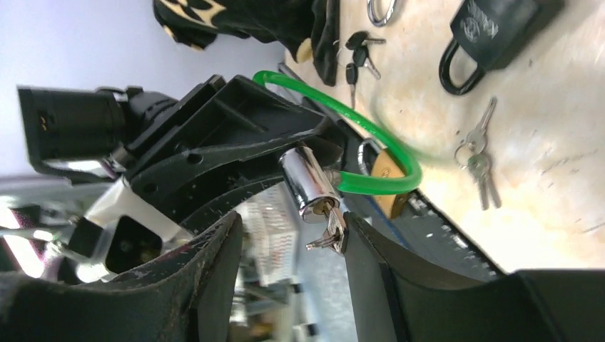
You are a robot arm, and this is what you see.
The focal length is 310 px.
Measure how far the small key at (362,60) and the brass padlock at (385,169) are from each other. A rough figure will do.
141 mm
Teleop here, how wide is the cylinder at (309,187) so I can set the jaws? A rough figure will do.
20 mm
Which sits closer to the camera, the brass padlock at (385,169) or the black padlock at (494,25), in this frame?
the black padlock
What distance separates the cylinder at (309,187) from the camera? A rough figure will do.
148 mm
